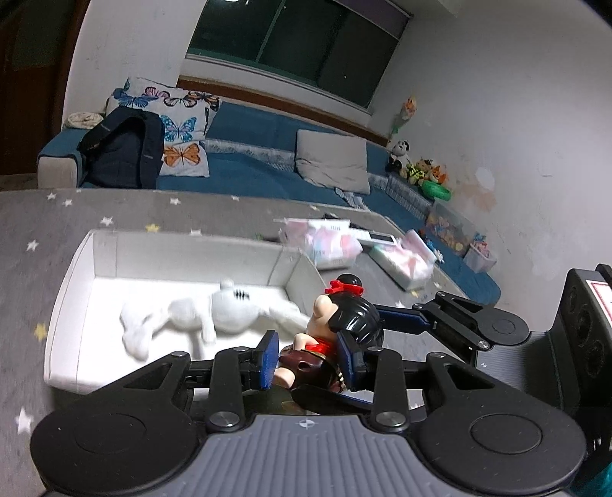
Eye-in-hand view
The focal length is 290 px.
Distance from camera: which is greater, the white box located at (76, 275) or the doll located at (344, 317)?
My answer is the white box.
Distance from camera: which is greater, the white plush toy located at (229, 310) or pixel (282, 177)?
My answer is pixel (282, 177).
Distance from camera: which is greater, pixel (197, 281) or pixel (453, 159)?
My answer is pixel (453, 159).
Distance from camera: which is greater, pixel (120, 384) or pixel (429, 38)?
My answer is pixel (429, 38).
Distance from camera: which is greater, pixel (402, 111) or pixel (236, 156)?
My answer is pixel (402, 111).
